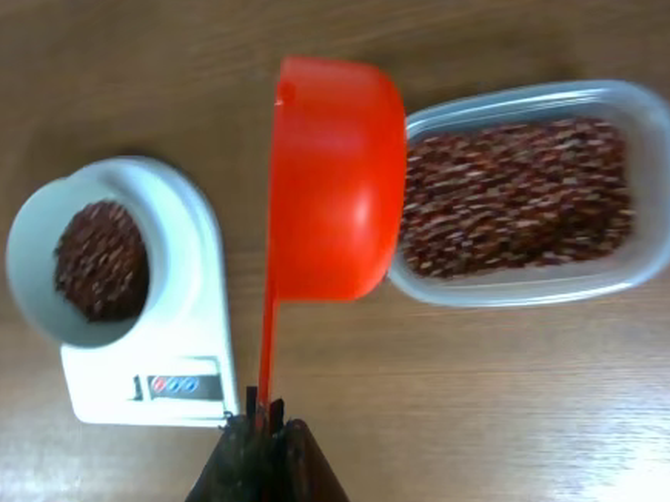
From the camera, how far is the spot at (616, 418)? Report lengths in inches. The camera is 14.5 inches from the spot at (616, 418).
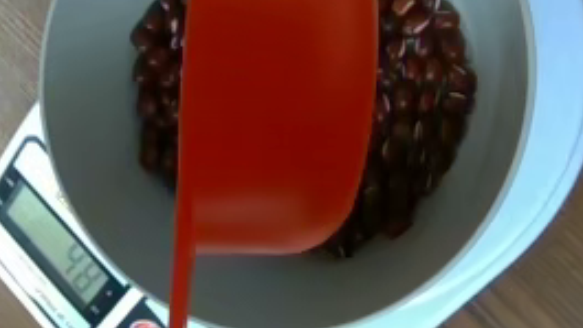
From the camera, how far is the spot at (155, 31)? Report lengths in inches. The camera is 8.0 inches from the spot at (155, 31).
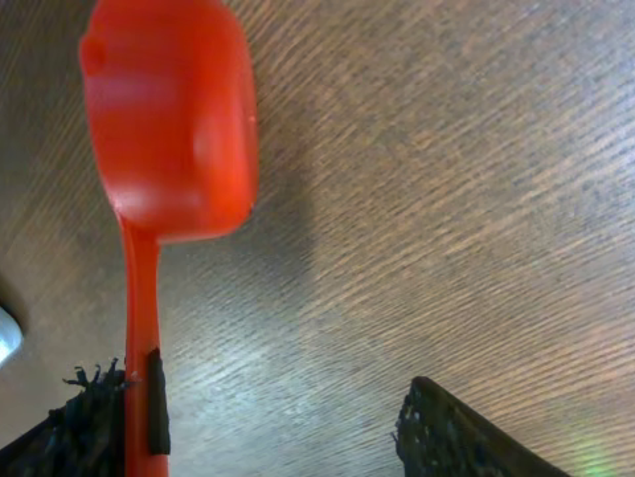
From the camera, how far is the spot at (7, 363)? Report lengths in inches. The camera is 9.0 inches from the spot at (7, 363).
